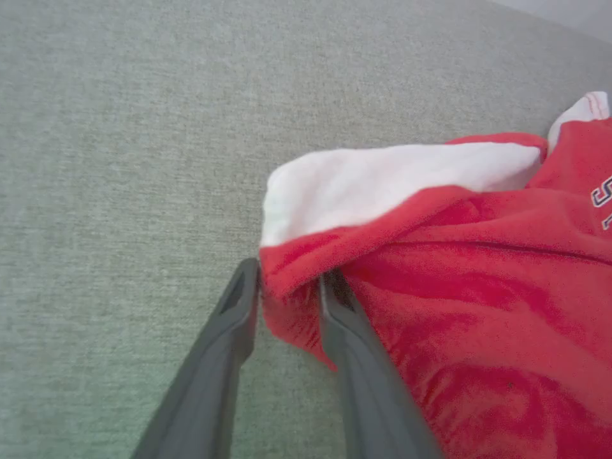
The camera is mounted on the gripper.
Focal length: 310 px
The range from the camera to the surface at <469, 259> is 11.1 cm.
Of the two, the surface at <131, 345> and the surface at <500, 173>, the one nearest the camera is the surface at <131, 345>.
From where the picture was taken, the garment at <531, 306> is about 11.0 cm away.
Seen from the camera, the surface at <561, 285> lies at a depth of 11.1 cm.
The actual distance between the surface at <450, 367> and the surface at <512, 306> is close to 3.1 cm.
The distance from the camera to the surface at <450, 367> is 10.3 cm.
